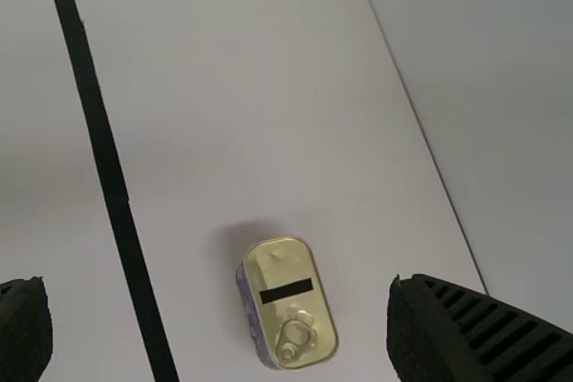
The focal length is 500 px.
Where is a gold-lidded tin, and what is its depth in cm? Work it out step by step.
Location: (292, 327)
Endpoints: (265, 242), (303, 367)
Span in pixels = sqrt((303 - 265)^2 + (367 - 242)^2) = 131 px
True span ≈ 9.8 cm
Depth = focal length * true span / span in pixels = 500 * 9.8 / 131 = 37.4 cm
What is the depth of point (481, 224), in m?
0.46
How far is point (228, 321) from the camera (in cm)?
40.8
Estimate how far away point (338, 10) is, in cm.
52.2
